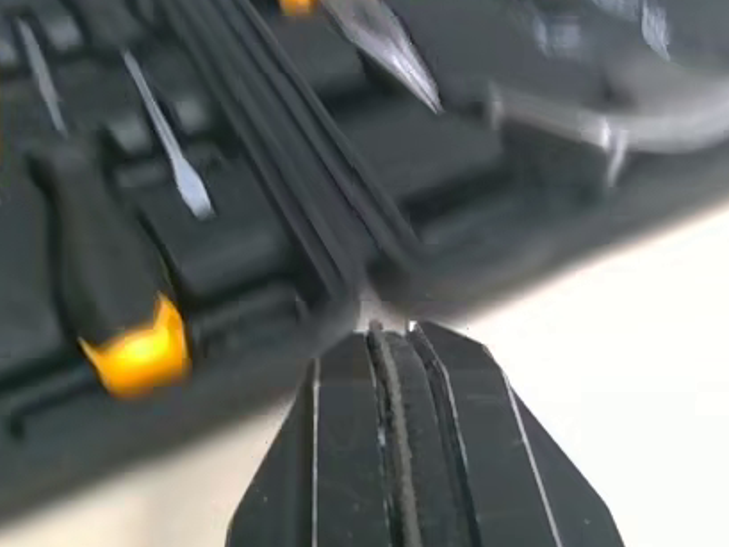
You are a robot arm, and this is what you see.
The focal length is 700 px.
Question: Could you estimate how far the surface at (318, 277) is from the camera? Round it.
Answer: 16 cm

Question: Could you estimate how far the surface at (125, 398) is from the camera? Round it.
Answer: 16 cm

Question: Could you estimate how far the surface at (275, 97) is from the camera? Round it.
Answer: 20 cm

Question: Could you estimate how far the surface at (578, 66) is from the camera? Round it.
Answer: 20 cm

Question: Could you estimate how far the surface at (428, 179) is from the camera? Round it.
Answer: 18 cm

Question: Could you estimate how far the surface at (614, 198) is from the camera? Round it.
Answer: 18 cm

